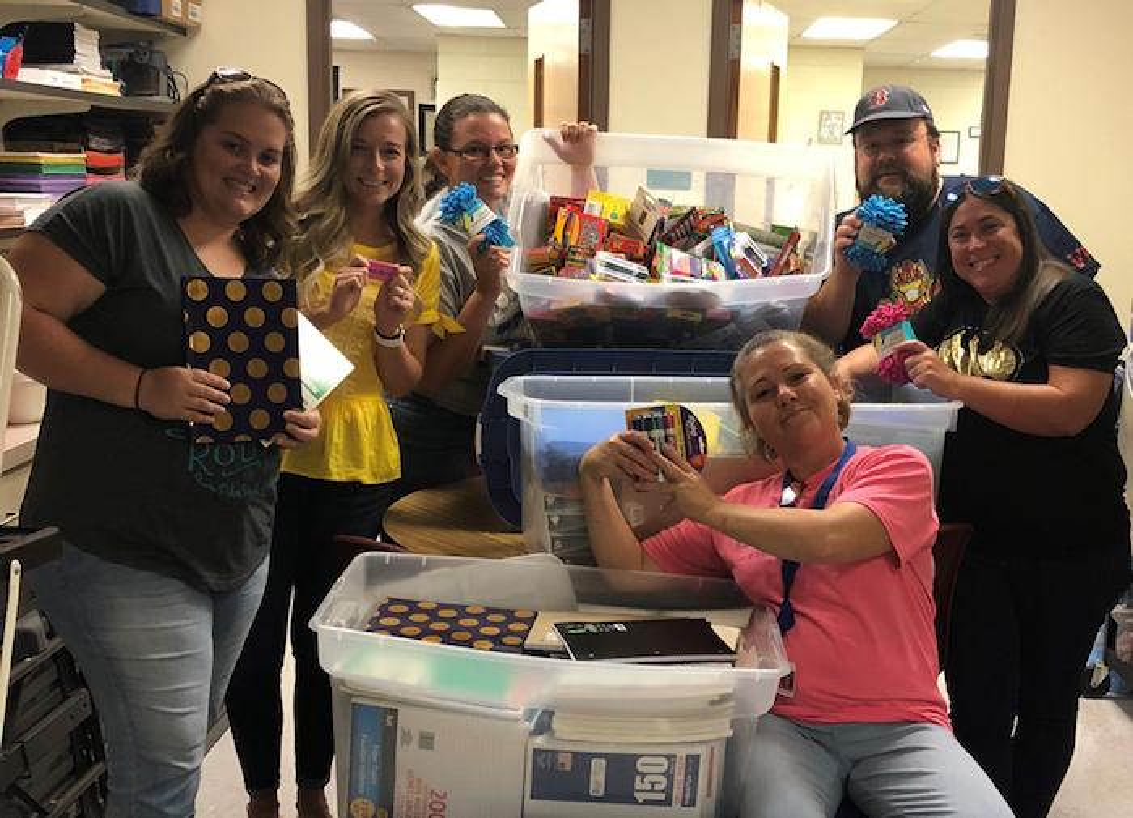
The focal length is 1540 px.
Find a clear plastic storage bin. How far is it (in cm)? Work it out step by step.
Location: (534, 673)
Edges: (311, 621), (780, 647)
Apparent size = √((780 - 311)² + (647 - 621)²) = 470 px
True size ≈ 64.1 cm
Depth = focal length · true size / apparent size = 1540 · 64.1 / 470 = 210.0 cm
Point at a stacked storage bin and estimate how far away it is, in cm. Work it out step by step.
Location: (680, 182)
Edges: (512, 266), (832, 217)
Apparent size = √((832 - 512)² + (266 - 217)²) = 324 px
True size ≈ 59.8 cm
Depth = focal length · true size / apparent size = 1540 · 59.8 / 324 = 284.2 cm
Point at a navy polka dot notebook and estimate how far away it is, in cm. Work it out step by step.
Location: (454, 624)
Edges: (371, 617), (530, 630)
Apparent size = √((530 - 371)² + (630 - 617)²) = 160 px
True size ≈ 23.0 cm
Depth = focal length · true size / apparent size = 1540 · 23.0 / 160 = 221.4 cm
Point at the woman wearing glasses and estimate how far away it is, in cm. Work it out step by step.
Location: (470, 285)
Edges: (428, 486), (502, 110)
Apparent size = √((502 - 428)² + (486 - 110)²) = 383 px
True size ≈ 76.4 cm
Depth = focal length · true size / apparent size = 1540 · 76.4 / 383 = 307.2 cm
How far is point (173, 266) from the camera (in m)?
2.278
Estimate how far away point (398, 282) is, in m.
2.643
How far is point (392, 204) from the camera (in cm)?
282.5
